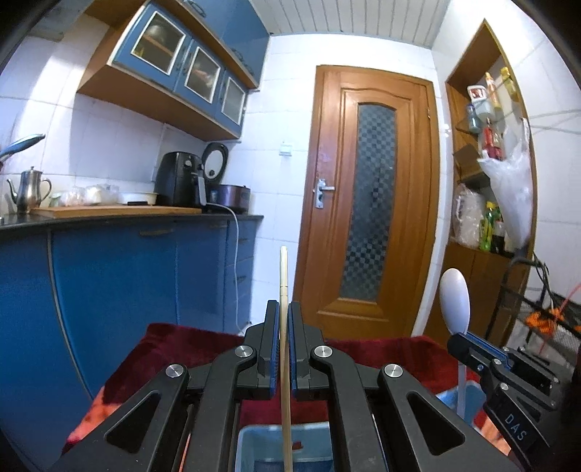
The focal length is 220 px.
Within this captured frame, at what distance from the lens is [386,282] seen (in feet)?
4.269

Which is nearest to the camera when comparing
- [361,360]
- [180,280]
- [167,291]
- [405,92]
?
[361,360]

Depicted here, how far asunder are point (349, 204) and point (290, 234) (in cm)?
41.8

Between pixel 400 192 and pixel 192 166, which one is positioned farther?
pixel 400 192

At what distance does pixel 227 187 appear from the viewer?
1227 millimetres

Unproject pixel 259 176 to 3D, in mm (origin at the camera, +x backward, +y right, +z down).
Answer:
(-1430, -174, -477)

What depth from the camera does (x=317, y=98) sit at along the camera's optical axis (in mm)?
1241

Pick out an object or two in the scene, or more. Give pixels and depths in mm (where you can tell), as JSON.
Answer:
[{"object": "wooden door", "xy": [370, 203], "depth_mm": 1270}, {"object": "steel teapot", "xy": [28, 189]}, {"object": "black air fryer", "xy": [178, 183], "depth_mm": 929}, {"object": "pale wooden chopstick", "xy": [284, 327]}, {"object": "blue plastic bin", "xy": [251, 441]}, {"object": "white plastic bag", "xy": [512, 189]}]

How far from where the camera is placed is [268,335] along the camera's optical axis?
8.7cm

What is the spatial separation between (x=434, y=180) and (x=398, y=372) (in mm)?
1482

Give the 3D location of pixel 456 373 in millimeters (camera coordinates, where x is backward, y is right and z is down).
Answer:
(-258, 297, 218)

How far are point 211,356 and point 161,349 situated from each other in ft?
0.272

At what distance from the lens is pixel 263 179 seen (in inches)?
56.16

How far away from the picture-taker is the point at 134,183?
0.958m

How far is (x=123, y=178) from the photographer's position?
34.58 inches

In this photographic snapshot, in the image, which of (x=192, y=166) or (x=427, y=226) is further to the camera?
(x=427, y=226)

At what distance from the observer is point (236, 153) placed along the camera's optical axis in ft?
4.745

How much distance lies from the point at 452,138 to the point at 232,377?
1574 mm
